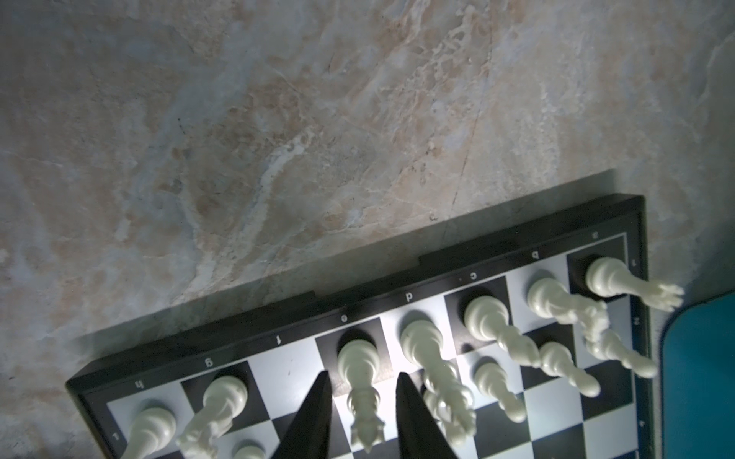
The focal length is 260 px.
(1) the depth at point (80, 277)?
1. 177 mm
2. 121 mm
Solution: 2.
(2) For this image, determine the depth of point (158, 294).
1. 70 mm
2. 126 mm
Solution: 2.
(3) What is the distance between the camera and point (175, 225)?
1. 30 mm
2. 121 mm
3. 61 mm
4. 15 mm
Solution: 2.
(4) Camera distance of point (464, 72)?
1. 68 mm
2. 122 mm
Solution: 2.
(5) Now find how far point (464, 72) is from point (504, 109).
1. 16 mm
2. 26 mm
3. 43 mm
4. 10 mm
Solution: 2.
